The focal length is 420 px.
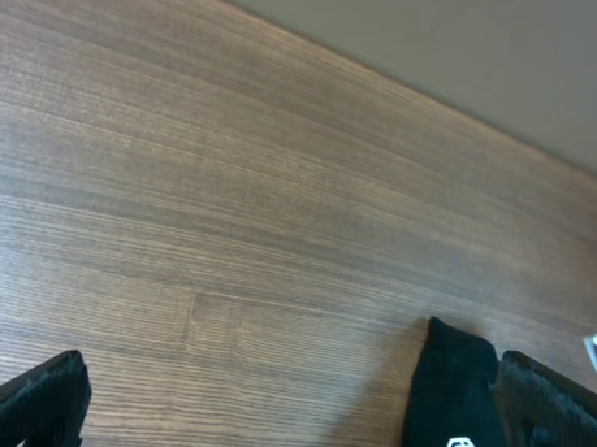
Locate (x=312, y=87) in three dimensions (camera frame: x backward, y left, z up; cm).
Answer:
(-42.4, -1.4, 13.7)

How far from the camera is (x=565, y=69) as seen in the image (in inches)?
16.87

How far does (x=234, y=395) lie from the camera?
0.996 feet

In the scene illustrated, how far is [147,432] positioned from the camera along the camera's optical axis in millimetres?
273

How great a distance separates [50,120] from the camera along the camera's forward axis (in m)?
0.307

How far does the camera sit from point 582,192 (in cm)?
57.2

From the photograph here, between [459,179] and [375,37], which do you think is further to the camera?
[459,179]

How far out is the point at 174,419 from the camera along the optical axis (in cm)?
28.3

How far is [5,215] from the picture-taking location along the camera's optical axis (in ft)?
0.908

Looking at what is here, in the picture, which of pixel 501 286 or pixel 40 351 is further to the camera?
pixel 501 286

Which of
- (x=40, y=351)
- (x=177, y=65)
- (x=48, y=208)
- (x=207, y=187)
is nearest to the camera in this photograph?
(x=40, y=351)

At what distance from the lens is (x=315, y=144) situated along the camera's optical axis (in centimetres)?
40.3

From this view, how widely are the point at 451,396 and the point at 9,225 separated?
37.6cm

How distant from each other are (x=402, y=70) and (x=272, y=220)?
24.1cm

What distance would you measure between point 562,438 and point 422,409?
31.8 cm

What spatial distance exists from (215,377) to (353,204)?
0.645 feet

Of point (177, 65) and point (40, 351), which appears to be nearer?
point (40, 351)

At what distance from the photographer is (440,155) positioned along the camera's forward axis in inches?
18.62

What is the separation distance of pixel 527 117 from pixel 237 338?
43.2 centimetres

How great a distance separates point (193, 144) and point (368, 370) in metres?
0.239

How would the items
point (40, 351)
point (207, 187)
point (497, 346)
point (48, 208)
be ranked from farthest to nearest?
point (497, 346)
point (207, 187)
point (48, 208)
point (40, 351)

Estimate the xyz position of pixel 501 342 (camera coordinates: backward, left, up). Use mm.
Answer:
(-428, -206, -121)

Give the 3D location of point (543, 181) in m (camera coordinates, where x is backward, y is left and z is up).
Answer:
(-0.543, -0.316, 0.055)
